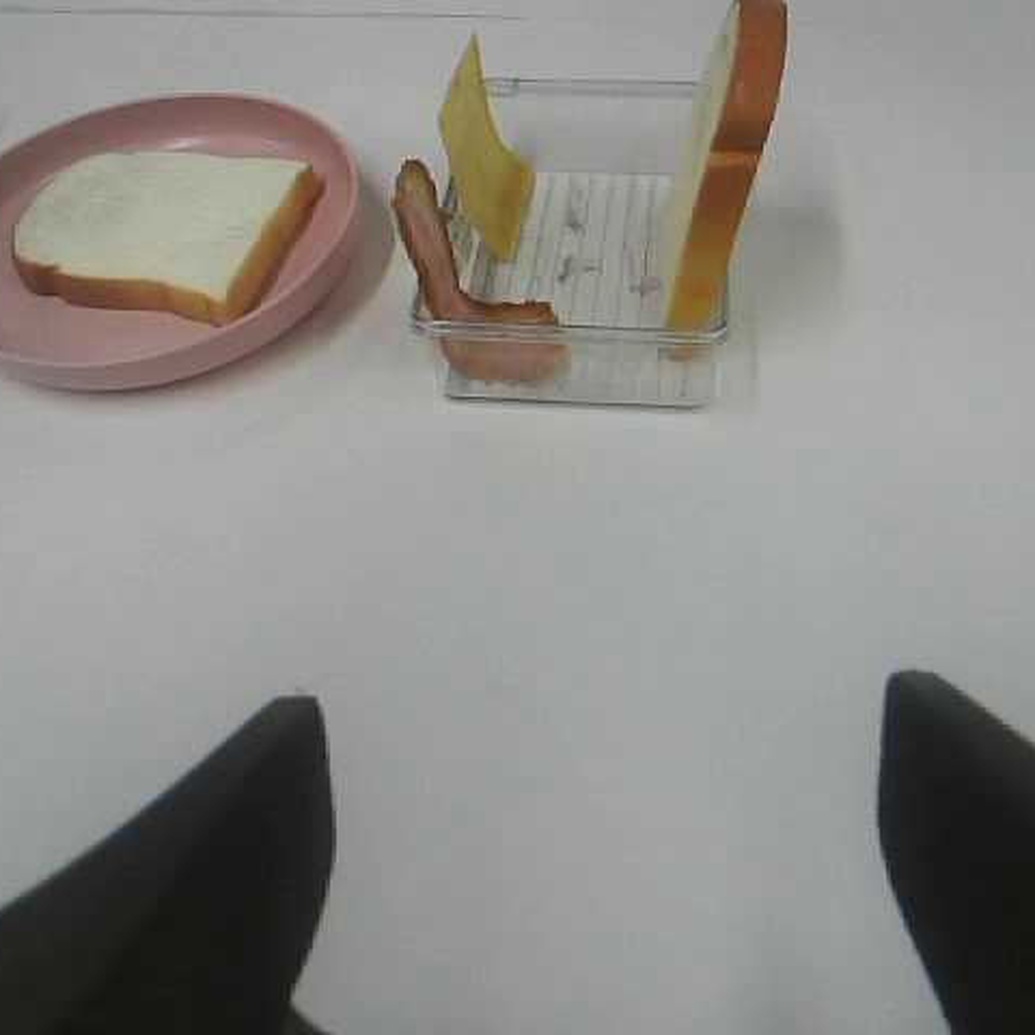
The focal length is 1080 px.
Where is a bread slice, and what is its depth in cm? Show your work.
Location: (180, 231)
Endpoints: (16, 224), (289, 244)
Size in the image = √((289 - 16)² + (244 - 224)²) = 274 px
Real size ≈ 13.0 cm
Distance from the camera = focal length × real size / size in the image = 1080 × 13.0 / 274 = 51.2 cm
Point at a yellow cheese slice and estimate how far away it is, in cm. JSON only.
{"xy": [494, 182], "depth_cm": 54.1}
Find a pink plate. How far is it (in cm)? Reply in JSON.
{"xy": [44, 339], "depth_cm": 50.3}
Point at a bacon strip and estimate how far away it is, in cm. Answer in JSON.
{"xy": [486, 361], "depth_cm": 46.3}
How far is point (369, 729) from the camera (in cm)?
38.0
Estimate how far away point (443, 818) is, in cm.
35.9
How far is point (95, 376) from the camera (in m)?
0.465
